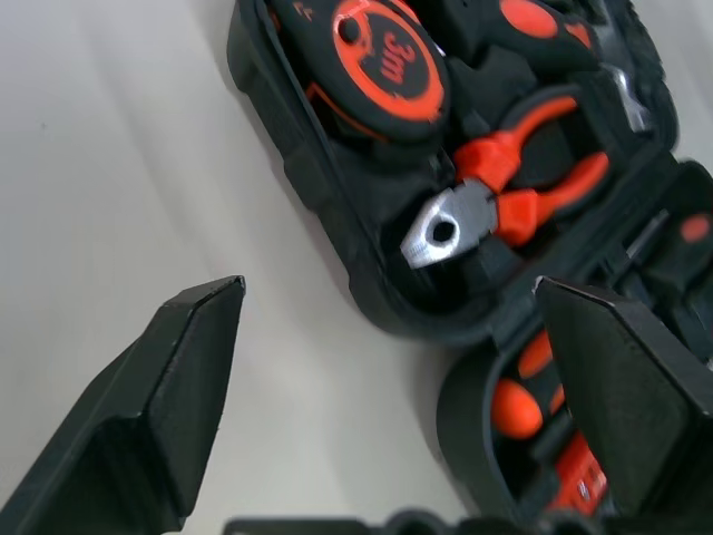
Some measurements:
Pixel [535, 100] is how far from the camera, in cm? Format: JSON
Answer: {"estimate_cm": 19.0}
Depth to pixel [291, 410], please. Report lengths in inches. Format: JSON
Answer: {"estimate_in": 5.4}
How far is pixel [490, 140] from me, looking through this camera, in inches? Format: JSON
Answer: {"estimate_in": 6.8}
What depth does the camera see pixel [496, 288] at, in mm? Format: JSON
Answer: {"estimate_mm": 160}
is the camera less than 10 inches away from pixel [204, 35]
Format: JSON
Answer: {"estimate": true}
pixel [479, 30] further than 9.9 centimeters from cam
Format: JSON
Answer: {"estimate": true}
